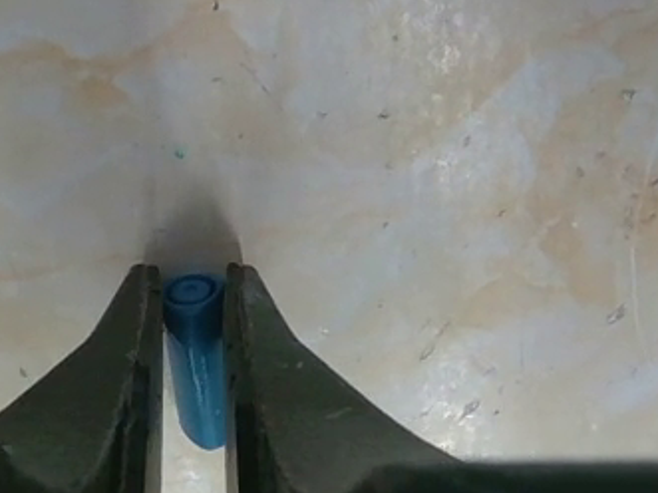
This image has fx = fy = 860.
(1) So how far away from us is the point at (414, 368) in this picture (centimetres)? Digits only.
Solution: 17.0
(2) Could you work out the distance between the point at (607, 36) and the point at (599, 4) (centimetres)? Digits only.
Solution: 0.6
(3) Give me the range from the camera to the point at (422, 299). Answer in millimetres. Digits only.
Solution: 163
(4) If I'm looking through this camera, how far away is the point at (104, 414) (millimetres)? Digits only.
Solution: 85
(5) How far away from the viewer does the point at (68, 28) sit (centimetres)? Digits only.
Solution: 12.5
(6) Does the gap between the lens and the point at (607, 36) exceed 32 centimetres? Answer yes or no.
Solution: No
